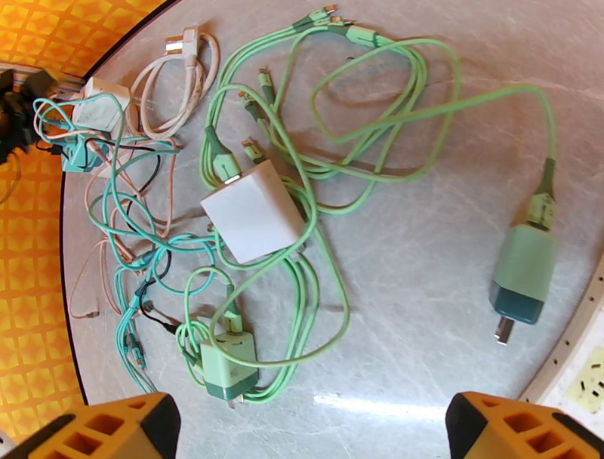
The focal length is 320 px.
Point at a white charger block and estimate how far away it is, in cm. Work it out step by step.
Position in the image: (253, 215)
Edges: (232, 177), (275, 251)
Apparent size = √((275 − 232)² + (251 − 177)²) = 86 px
Actual size ≈ 5.3 cm
Depth = focal length × actual size ÷ apparent size = 320 × 5.3 ÷ 86 = 19.7 cm
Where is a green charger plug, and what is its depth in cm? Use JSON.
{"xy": [524, 276], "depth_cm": 12.6}
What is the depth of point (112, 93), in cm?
26.0
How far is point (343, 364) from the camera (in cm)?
21.0
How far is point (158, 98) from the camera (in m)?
0.30
